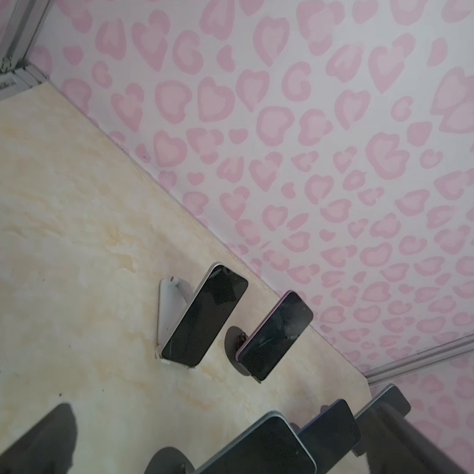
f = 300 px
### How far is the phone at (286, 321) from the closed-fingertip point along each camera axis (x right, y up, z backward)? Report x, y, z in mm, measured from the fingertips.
(115, -64, -420)

